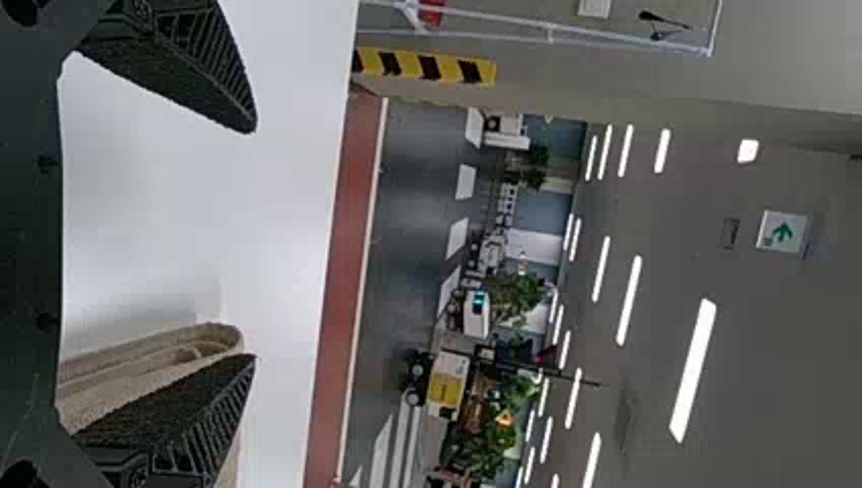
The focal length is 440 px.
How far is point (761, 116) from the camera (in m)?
1.88
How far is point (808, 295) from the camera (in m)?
2.51
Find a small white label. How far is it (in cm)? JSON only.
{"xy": [781, 226], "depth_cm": 255.3}
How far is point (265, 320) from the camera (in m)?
0.41
